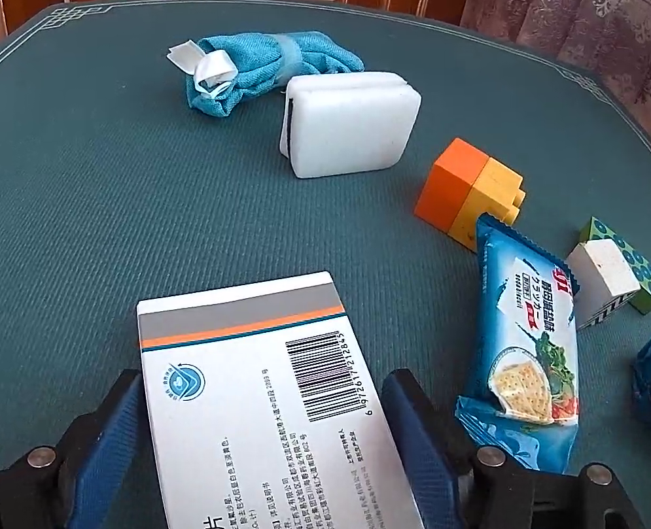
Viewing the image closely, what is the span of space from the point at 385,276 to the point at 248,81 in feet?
0.409

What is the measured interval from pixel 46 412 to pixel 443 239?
17.6 cm

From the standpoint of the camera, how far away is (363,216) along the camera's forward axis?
0.597ft

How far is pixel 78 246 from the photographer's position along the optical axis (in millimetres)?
145

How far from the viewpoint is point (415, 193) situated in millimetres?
199

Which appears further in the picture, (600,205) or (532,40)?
(532,40)

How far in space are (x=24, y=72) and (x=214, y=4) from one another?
0.214m

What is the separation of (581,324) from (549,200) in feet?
0.312

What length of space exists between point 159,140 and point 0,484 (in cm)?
18.3

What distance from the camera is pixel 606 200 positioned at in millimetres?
244

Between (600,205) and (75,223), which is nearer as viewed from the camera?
(75,223)

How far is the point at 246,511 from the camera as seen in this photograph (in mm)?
85

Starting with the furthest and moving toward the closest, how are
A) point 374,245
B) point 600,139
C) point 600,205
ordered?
point 600,139 → point 600,205 → point 374,245

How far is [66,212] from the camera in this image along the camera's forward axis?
0.155 m

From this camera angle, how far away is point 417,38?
1.188ft

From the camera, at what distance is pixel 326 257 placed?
0.163m

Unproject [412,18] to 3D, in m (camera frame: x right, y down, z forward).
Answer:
(0.113, -0.291, 0.410)

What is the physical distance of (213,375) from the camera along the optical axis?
104mm

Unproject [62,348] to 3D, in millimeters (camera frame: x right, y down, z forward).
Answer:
(-91, 30, 117)

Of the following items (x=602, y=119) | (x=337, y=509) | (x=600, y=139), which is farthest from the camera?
(x=602, y=119)

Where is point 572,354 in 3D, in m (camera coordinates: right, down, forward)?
(0.093, 0.032, 0.128)

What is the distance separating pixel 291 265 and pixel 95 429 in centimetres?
9.8

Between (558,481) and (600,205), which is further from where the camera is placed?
(600,205)
